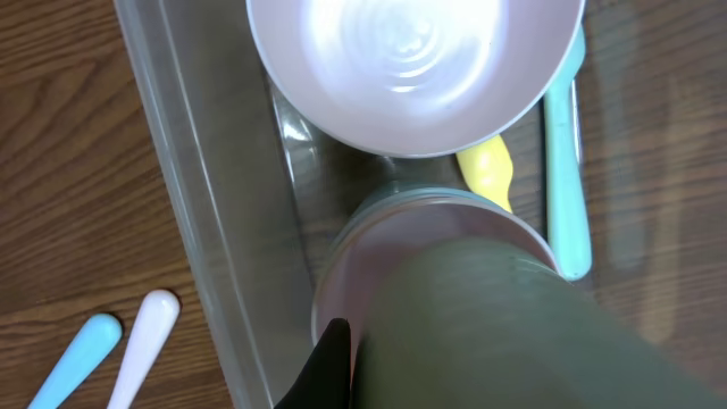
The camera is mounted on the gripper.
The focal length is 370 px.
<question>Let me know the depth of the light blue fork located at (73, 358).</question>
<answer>22.3 centimeters</answer>
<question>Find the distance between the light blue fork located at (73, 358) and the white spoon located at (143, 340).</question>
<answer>4.5 centimeters</answer>
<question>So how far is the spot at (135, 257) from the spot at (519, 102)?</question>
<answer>22.3 centimeters</answer>
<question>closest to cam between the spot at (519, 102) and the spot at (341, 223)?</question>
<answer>the spot at (519, 102)</answer>
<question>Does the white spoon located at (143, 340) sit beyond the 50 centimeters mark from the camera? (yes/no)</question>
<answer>no</answer>
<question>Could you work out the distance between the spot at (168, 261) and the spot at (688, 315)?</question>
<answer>31.4 centimeters</answer>
